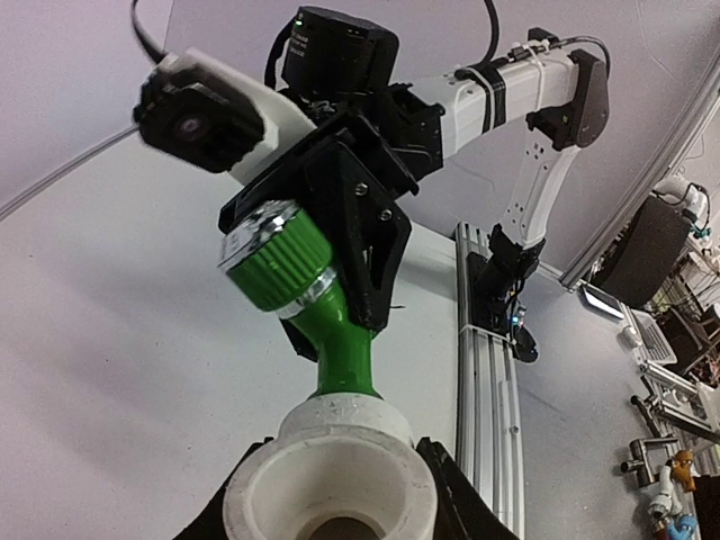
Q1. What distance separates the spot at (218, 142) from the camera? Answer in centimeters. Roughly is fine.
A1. Roughly 16 centimeters from the viewpoint.

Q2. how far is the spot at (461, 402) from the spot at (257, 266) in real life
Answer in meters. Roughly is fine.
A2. About 0.43 meters, straight-line.

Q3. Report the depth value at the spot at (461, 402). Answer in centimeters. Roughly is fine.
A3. Its depth is about 48 centimeters.

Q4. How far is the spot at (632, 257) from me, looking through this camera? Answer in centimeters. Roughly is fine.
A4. I'd say 119 centimeters.

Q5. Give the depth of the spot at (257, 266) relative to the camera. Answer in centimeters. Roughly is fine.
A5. Looks like 14 centimeters.

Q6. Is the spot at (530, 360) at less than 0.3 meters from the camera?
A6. No

